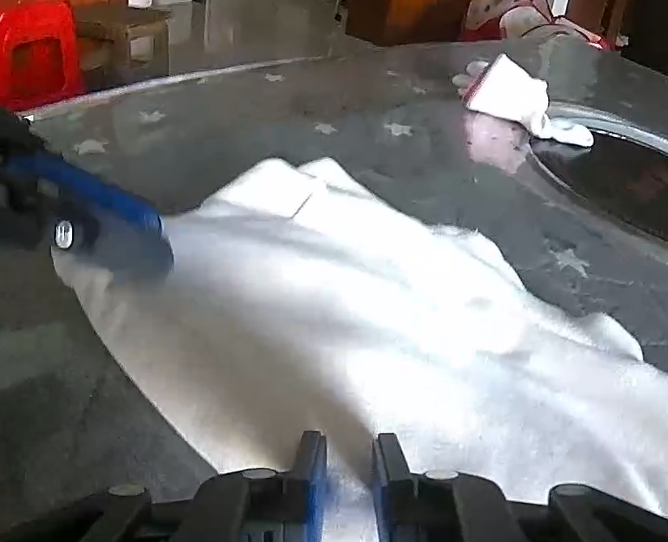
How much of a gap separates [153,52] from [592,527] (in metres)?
2.131

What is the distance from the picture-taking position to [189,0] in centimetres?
377.3

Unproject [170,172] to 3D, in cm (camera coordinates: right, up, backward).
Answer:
(-9.6, 5.9, -34.3)

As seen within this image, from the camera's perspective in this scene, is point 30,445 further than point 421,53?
No

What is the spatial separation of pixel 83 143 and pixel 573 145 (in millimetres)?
394

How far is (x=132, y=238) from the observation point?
0.175 metres

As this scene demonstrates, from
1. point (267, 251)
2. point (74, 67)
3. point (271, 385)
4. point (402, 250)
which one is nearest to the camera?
point (271, 385)

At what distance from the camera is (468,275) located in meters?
0.249

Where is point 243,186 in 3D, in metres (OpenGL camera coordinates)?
(-0.043, 0.040, -0.281)

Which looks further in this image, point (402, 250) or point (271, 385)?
point (402, 250)

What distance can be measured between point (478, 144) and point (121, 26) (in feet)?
5.702

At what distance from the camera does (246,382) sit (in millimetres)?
170

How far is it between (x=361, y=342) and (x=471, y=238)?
0.114m

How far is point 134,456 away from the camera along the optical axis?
0.181m

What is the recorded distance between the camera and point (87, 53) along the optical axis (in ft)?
6.004

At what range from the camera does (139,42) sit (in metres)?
1.863

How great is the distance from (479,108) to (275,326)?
384mm

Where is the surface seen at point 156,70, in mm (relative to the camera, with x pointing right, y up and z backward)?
(-626, 709, -1982)

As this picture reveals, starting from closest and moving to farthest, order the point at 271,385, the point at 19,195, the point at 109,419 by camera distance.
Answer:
the point at 19,195
the point at 271,385
the point at 109,419

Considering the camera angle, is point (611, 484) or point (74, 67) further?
point (74, 67)

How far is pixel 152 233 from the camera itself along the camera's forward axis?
18.2 cm

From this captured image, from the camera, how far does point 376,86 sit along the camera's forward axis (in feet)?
1.735

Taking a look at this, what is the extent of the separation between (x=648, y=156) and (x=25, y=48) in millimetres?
1684
